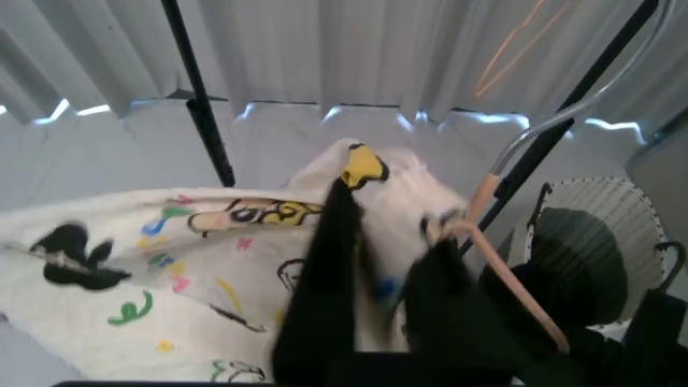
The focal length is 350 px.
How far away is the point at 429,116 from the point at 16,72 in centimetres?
175.3

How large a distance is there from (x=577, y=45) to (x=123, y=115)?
1956 mm

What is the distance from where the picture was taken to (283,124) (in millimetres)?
1621

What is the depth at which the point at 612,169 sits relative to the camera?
1.584 metres

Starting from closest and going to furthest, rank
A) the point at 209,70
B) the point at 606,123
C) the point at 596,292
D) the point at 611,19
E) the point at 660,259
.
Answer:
1. the point at 660,259
2. the point at 596,292
3. the point at 611,19
4. the point at 209,70
5. the point at 606,123

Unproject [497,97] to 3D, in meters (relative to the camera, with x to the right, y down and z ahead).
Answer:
(0.723, -0.457, 1.626)

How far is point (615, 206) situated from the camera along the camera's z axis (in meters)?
1.030

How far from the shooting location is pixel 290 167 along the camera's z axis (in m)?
1.494

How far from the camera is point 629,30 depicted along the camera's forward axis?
52.8 cm

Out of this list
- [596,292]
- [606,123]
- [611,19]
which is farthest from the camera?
[606,123]

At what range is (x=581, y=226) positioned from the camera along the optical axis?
1.123 meters

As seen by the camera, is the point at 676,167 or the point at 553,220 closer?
the point at 553,220

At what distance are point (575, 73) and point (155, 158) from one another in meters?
1.827

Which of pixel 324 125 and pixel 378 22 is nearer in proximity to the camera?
pixel 378 22

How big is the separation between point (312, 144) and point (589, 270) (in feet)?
3.739

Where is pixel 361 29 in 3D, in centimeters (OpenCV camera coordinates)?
(7.4, -64.8, 136.1)

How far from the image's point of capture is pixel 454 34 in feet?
4.387

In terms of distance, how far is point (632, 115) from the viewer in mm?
1707

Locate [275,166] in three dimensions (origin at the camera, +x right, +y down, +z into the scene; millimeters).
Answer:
(-288, -123, 1500)

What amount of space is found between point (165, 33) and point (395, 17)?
3.013 ft

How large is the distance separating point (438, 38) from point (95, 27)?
4.419ft

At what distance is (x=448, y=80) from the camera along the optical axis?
1.490 m
